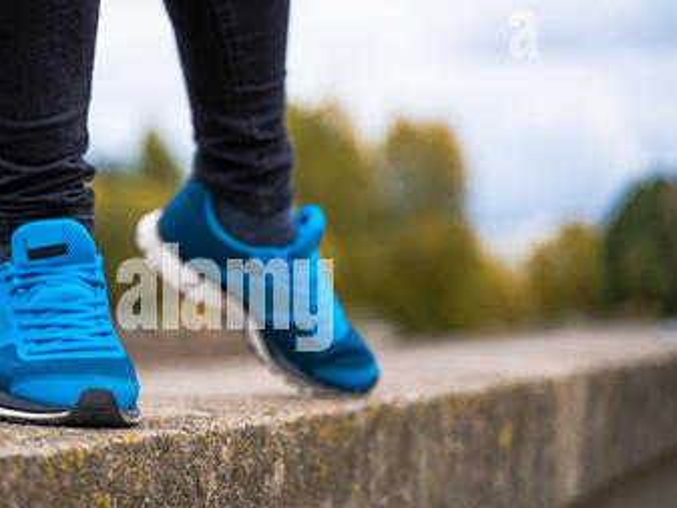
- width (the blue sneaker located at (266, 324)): 10.7 cm
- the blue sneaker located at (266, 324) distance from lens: 112.8 cm
